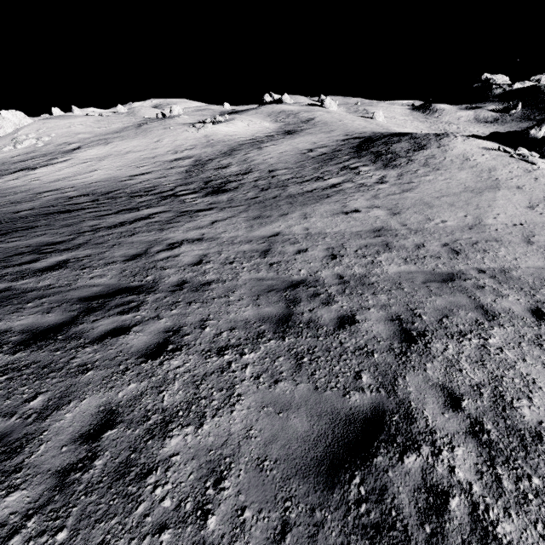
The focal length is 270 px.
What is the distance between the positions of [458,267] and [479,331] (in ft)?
12.1

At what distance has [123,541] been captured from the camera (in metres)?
2.06

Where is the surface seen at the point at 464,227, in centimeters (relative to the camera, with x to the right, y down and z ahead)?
(771, -180, 1095)

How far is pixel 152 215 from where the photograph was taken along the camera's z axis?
43.4 ft

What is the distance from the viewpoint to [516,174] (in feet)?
55.9

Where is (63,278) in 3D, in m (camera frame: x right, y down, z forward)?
(-5.49, 0.15, 7.16)

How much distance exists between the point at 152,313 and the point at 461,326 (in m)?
5.83

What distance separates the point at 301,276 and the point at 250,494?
5391 millimetres

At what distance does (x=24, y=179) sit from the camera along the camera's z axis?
24.9 metres

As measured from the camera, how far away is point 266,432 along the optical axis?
2975mm

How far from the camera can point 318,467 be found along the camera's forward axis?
262 cm

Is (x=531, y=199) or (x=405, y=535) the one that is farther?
(x=531, y=199)

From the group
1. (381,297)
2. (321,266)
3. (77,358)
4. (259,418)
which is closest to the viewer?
(259,418)

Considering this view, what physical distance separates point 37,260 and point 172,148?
29042 millimetres

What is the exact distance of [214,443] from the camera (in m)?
2.83

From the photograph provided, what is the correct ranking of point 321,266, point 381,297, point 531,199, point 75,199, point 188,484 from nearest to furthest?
1. point 188,484
2. point 381,297
3. point 321,266
4. point 531,199
5. point 75,199

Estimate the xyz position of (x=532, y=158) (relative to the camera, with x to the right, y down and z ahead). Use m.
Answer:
(18.60, -8.13, 19.48)

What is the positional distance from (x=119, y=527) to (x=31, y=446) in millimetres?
1372

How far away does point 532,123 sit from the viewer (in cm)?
7150

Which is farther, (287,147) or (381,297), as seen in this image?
(287,147)

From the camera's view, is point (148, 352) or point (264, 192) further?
point (264, 192)

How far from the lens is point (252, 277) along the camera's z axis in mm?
7301

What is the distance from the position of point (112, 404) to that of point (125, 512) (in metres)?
1.29
